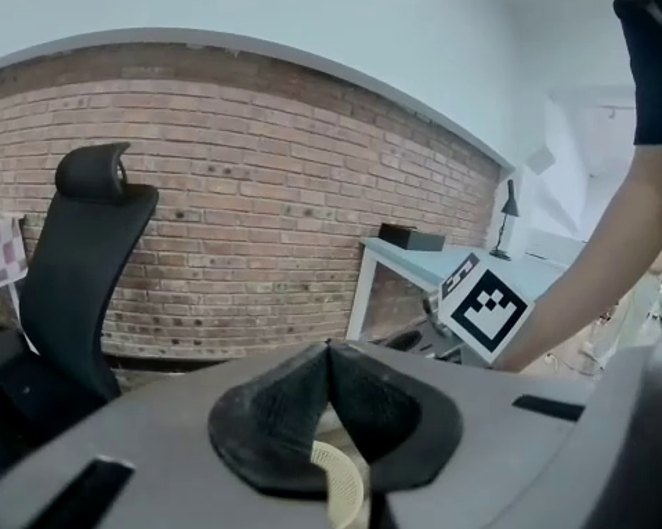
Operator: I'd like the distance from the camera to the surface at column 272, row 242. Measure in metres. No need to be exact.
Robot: about 0.84 metres
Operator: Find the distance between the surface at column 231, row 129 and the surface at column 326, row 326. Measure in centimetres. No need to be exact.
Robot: about 102 centimetres
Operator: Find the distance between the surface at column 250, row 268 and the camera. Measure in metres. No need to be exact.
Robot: about 0.84 metres
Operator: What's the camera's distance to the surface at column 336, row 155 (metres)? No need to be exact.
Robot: about 0.81 metres
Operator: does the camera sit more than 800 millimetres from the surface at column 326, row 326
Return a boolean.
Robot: true
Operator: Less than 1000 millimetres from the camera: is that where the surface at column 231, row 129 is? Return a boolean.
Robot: true
